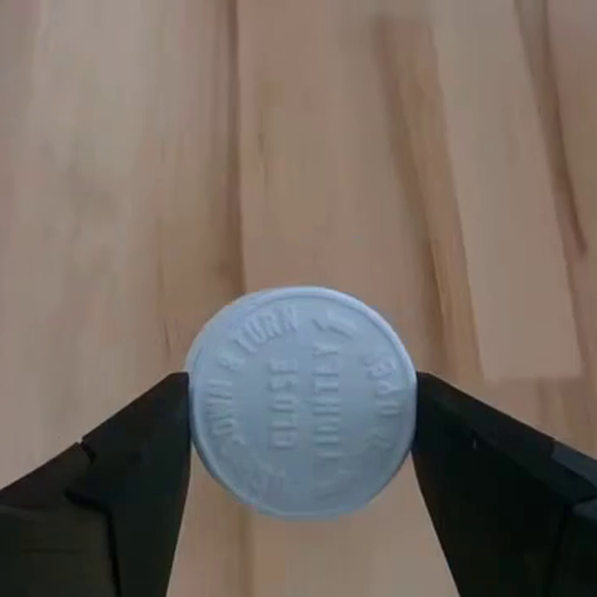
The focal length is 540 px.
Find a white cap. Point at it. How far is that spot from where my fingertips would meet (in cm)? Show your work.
Where the fingertips would meet: pixel (309, 393), depth ≈ 10.9 cm
White cap: pixel (297, 362), depth ≈ 9.5 cm
Forward = object depth - fingertip depth = 9.5 - 10.9 = -1.4 cm
Right of the fingertips ≈ -0.3 cm
Down from the fingertips ≈ -0.8 cm
Straight-line distance = sqrt(forward^2 + right^2 + down^2) = sqrt((-1.4)^2 + (-0.3)^2 + (-0.8)^2) = 1.6 cm
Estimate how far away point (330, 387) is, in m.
0.09
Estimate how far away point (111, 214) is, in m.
0.23
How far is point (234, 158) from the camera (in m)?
0.23
